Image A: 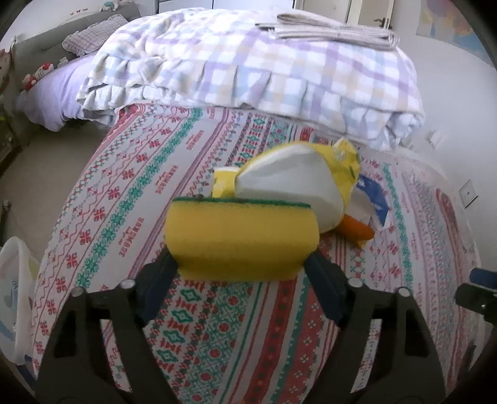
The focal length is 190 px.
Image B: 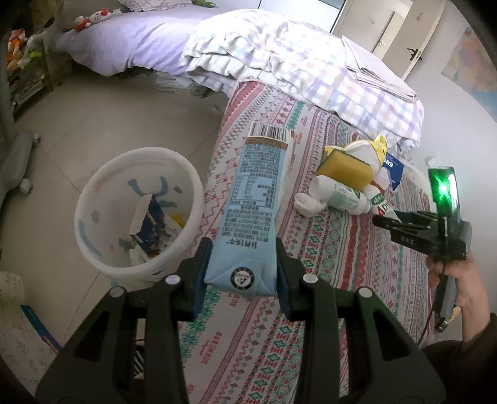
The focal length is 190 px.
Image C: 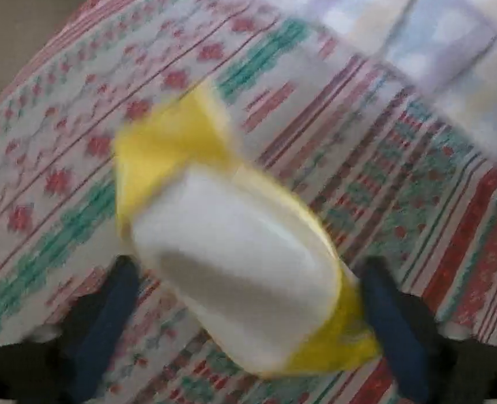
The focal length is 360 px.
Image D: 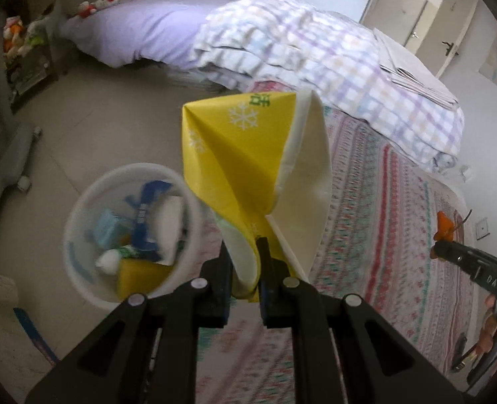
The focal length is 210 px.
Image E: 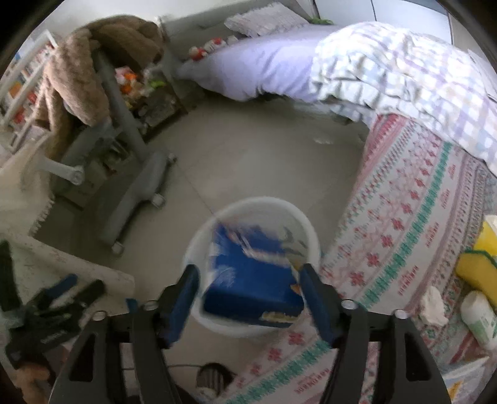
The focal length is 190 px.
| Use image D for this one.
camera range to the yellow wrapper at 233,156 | 8.0 centimeters. |
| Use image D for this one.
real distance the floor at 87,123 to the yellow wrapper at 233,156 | 89.1 centimeters. |
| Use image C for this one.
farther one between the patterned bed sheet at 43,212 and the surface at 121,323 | The patterned bed sheet at 43,212. |
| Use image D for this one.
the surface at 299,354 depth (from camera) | 4.8 centimeters. |
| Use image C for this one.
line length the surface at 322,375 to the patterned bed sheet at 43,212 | 15.3 centimeters. |
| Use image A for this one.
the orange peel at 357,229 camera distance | 15.0 centimeters. |
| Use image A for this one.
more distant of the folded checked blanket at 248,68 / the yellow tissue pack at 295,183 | The folded checked blanket. |
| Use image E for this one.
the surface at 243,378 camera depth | 15.2 centimeters. |
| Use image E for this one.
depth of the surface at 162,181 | 90.0 centimeters. |
